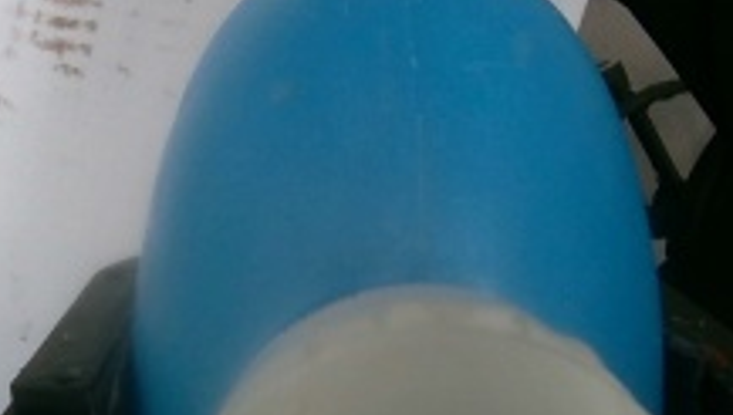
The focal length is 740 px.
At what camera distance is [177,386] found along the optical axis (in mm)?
70

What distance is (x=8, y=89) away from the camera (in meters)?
0.350

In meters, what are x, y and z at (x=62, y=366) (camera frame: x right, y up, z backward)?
(-0.031, -0.016, -0.071)

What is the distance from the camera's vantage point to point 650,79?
98.7cm

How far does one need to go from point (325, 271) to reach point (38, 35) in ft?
1.100

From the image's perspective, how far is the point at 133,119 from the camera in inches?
14.05

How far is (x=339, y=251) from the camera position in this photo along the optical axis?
67mm

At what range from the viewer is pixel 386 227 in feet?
0.220

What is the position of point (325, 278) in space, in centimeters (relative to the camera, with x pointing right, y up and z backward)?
(-0.4, -0.6, -6.6)

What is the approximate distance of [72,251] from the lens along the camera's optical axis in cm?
36.0

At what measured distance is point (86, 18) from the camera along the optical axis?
0.351 meters

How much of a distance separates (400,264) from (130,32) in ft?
1.061

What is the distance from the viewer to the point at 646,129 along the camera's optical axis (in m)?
0.929

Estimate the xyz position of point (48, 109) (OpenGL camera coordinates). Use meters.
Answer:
(-0.157, 0.048, -0.353)
